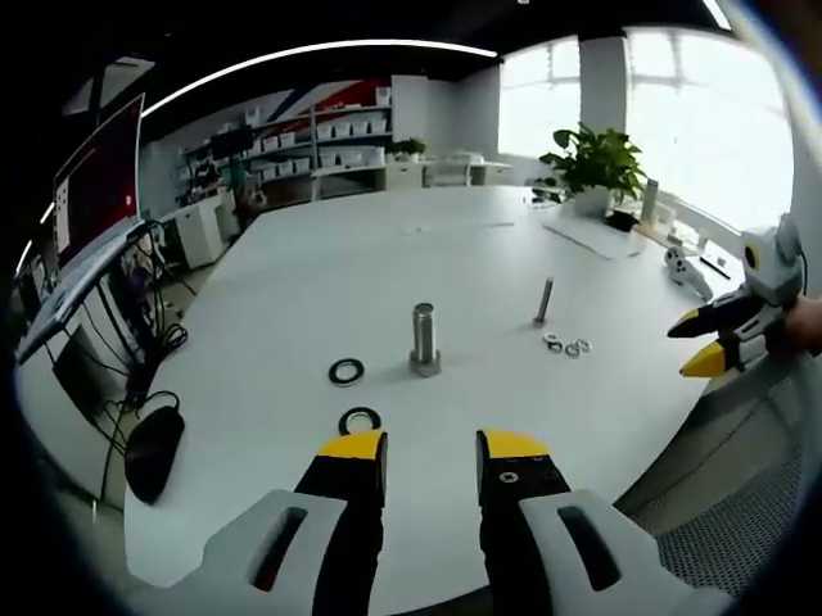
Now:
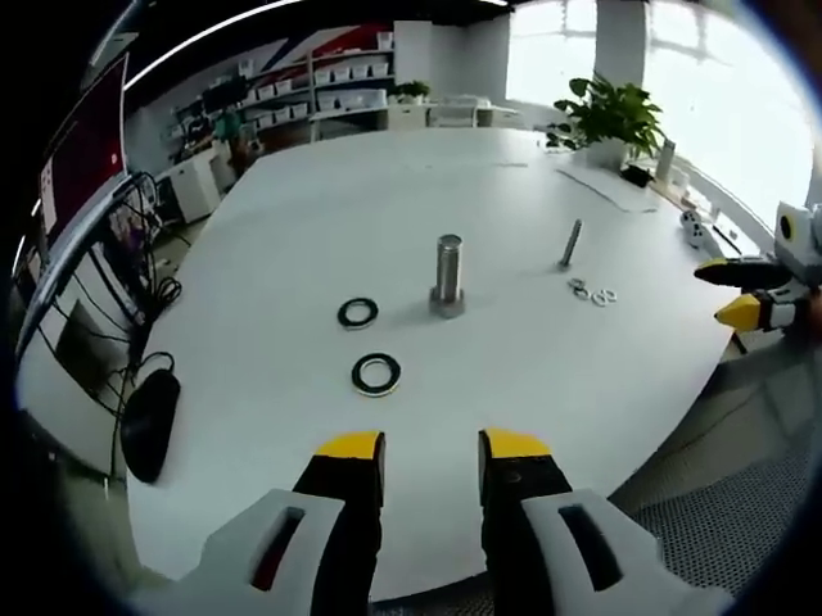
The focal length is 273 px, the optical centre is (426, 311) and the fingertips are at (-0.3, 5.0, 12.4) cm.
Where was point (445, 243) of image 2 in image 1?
[419, 311]
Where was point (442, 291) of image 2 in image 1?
[420, 354]
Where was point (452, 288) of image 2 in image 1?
[429, 350]
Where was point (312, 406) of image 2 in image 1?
[302, 450]
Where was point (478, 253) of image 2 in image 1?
[459, 315]
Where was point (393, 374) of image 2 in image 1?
[374, 425]
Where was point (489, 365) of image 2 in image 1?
[464, 417]
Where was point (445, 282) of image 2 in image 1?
[421, 346]
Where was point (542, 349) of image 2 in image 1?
[514, 402]
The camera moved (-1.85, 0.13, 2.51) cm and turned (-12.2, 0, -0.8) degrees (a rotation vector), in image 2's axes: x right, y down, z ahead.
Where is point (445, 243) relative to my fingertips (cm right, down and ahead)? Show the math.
Match in image 1: (419, 311)
Lens distortion: small
Corrected for the turn = (419, 311) rotated by (12.2, 0, 0.8) degrees = (419, 252)
Parallax in x = 419 − 445 = -26 px
Pixels from centre = 419 − 426 = -7 px
Depth = (focal length × move right − pixels from centre × move ahead) ÷ parallax = (273 × (-1.85) − (-7) × 2.51) ÷ (-26) = (-505.05 − (-17.57)) ÷ (-26) = -487.48 ÷ (-26) = 18.7 cm
Right of the camera = (x − centre x) × depth ÷ focal length = (445 − 426) × 18.7 ÷ 273 = 1.3 cm
Down from the camera = (y − centre y) × depth ÷ focal length = (243 − 311) × 18.7 ÷ 273 = -4.7 cm
Offset = (right, down, depth) − fingertips = (1.3, -4.7, 18.7) − (-0.3, 5.0, 12.4) = (1.6, -9.7, 6.3) cm
Between the fingers? no
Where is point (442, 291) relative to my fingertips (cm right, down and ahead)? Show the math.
Match in image 1: (420, 354)
Lens distortion: small
Corrected for the turn = (420, 354) rotated by (12.2, 0, 0.8) degrees = (420, 295)
Parallax in x = 420 − 442 = -22 px
Pixels from centre = 420 − 426 = -6 px
Depth = (focal length × move right − pixels from centre × move ahead) ÷ parallax = (273 × (-1.85) − (-6) × 2.51) ÷ (-22) = (-505.05 − (-15.06)) ÷ (-22) = -489.99 ÷ (-22) = 22.3 cm
Right of the camera = (x − centre x) × depth ÷ focal length = (442 − 426) × 22.3 ÷ 273 = 1.3 cm
Down from the camera = (y − centre y) × depth ÷ focal length = (291 − 311) × 22.3 ÷ 273 = -1.6 cm
Offset = (right, down, depth) − fingertips = (1.3, -1.6, 22.3) − (-0.3, 5.0, 12.4) = (1.6, -6.6, 9.9) cm
Between the fingers? no
